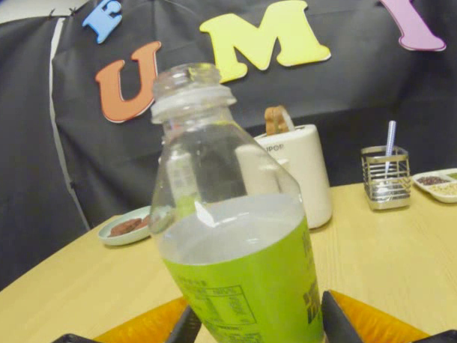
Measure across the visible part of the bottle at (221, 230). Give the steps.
Physical span ≈ 6.5 cm
Opposite edges: (156, 242), (305, 215)
Span in pixels = √((305 − 156)² + (242 − 215)²) = 151 px
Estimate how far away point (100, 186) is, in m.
0.746
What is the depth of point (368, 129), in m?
0.532
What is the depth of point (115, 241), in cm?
42.5
